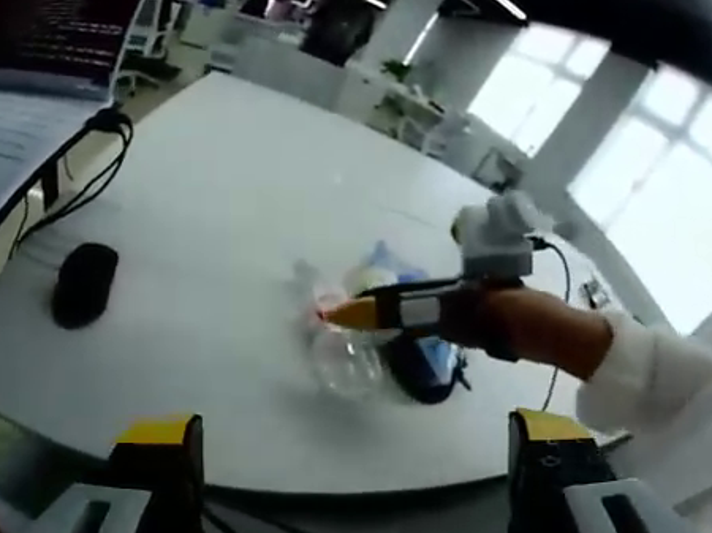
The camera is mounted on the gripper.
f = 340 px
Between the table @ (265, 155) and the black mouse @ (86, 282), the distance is 0.473 m.
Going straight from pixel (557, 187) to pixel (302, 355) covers 3.223 m.
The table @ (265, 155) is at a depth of 0.651 m.
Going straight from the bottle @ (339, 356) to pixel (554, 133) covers 3.533 m.
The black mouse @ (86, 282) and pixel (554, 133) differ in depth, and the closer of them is the black mouse @ (86, 282).
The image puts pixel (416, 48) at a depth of 4.896 m.
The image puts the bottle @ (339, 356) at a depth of 0.380 m.
